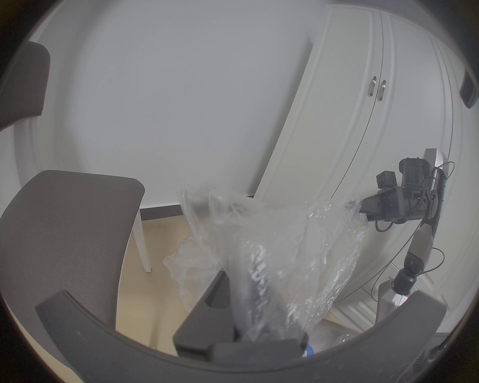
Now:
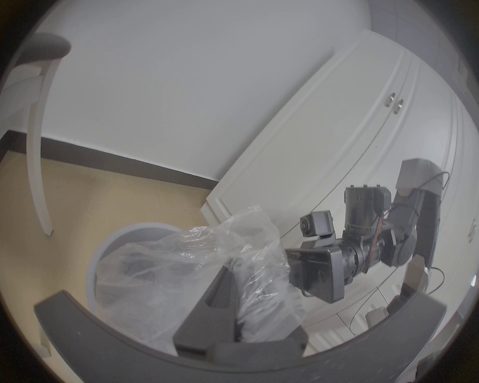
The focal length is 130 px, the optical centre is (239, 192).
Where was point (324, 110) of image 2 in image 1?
[315, 123]
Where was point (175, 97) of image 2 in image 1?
[200, 154]
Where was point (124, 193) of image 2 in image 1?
[188, 230]
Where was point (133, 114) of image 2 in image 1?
[176, 177]
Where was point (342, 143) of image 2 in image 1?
[336, 149]
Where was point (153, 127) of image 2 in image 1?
[193, 179]
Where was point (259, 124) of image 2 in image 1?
[269, 141]
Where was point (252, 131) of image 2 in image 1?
[265, 149]
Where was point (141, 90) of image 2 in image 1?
[175, 161]
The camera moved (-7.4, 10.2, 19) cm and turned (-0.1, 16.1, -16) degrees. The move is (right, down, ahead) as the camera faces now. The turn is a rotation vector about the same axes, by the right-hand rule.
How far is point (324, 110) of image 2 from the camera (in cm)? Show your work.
Same point in image 1: (315, 123)
Lens distortion: too large to triangulate
Estimated depth ≈ 42.9 cm
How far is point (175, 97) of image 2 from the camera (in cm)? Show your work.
Same point in image 1: (200, 154)
Lens distortion: too large to triangulate
Estimated depth ≈ 42.5 cm
